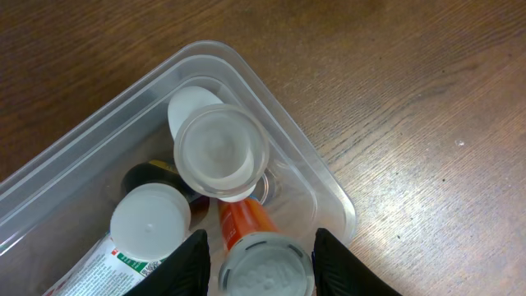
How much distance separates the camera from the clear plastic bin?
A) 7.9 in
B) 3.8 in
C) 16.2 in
A)
